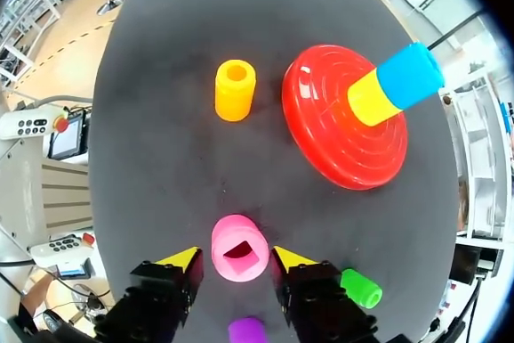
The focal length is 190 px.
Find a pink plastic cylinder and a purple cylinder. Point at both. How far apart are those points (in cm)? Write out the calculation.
Pink plastic cylinder: pixel (239, 246), depth ≈ 10.9 cm
Purple cylinder: pixel (247, 337), depth ≈ 12.6 cm
Difference across the image ≈ 10.0 cm
Depth difference = 12.6 - 10.9 = 1.7 cm
Total distance = √(difference across the image² + depth difference²) = √(10.0² + 1.7²) = 10.1 cm
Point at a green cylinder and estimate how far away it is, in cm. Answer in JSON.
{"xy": [362, 290], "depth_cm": 12.8}
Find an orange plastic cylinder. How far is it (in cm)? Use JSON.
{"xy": [235, 80], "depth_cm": 12.1}
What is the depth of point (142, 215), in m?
0.153
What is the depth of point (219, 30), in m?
0.169
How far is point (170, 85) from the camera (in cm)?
16.1
